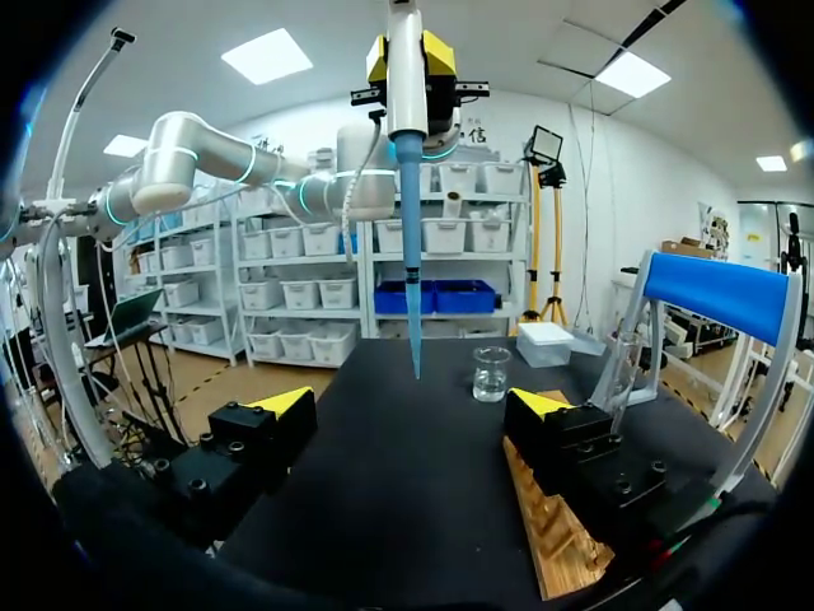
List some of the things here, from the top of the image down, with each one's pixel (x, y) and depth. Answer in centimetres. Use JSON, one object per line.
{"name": "white storage bin", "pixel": [454, 177], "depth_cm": 174.2}
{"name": "white storage bin", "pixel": [499, 178], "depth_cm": 170.0}
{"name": "white storage bin", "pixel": [389, 234], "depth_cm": 183.7}
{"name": "white storage bin", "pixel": [440, 236], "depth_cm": 173.3}
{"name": "white storage bin", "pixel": [321, 238], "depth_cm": 181.0}
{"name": "white storage bin", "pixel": [286, 242], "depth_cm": 186.9}
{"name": "white storage bin", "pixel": [257, 246], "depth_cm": 193.9}
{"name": "white storage bin", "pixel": [202, 250], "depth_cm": 188.1}
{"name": "white storage bin", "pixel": [335, 293], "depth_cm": 198.9}
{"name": "white storage bin", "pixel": [298, 294], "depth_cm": 197.4}
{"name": "white storage bin", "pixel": [267, 294], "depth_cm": 198.8}
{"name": "blue storage bin", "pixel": [457, 297], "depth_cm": 181.5}
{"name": "blue storage bin", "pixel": [389, 297], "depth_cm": 185.8}
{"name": "white storage bin", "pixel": [331, 344], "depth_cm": 194.3}
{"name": "glass beaker", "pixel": [490, 383], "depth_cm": 41.9}

